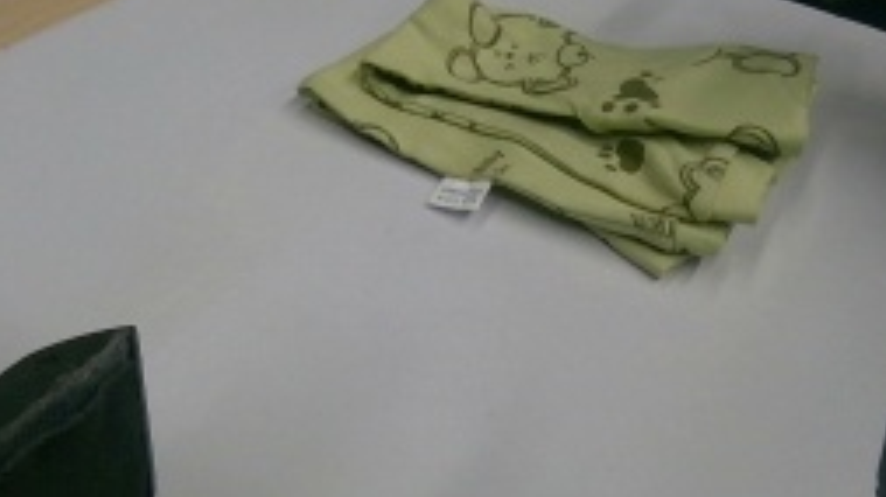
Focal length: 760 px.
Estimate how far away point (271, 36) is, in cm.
44.6
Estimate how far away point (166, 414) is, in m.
0.270
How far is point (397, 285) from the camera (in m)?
0.324
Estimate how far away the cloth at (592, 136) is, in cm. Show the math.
True span ≈ 23.8 cm
Opposite edges: (307, 78), (778, 174)
Apparent span = sqrt((778 - 307)^2 + (174 - 78)^2) = 481 px
Depth = focal length * true span / apparent span = 760 * 23.8 / 481 = 37.6 cm
